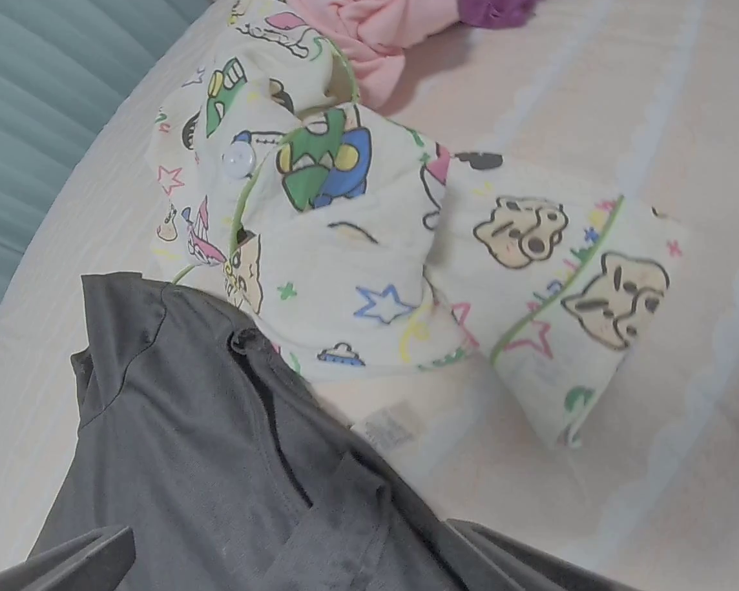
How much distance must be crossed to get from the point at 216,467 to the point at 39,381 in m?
0.427

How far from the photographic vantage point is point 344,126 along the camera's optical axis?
0.147 meters

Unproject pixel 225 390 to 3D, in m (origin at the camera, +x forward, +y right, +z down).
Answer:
(0.186, -0.087, 0.057)

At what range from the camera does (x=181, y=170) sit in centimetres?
23.2

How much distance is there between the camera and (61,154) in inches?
37.30

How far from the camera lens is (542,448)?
0.125m

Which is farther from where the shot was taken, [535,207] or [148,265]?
[148,265]

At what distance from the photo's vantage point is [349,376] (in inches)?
6.26

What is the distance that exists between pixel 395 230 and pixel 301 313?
50mm

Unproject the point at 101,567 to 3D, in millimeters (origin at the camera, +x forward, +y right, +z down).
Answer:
(44, -60, 63)

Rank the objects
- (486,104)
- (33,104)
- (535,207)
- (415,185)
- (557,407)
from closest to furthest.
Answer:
1. (557,407)
2. (415,185)
3. (535,207)
4. (486,104)
5. (33,104)

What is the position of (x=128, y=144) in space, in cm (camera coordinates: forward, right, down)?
(53.9, -44.8, -32.7)

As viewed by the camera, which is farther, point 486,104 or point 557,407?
point 486,104

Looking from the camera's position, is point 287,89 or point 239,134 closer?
point 239,134

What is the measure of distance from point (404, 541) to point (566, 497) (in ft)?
0.221

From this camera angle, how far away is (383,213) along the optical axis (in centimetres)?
12.9

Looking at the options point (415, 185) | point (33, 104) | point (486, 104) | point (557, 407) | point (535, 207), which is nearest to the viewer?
point (557, 407)

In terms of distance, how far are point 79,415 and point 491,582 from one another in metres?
0.351

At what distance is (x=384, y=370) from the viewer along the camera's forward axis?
0.480 ft

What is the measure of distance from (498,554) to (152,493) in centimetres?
22.1

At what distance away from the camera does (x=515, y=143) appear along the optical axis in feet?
0.644

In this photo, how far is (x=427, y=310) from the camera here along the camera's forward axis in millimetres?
145

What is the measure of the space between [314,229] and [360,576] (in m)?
0.146
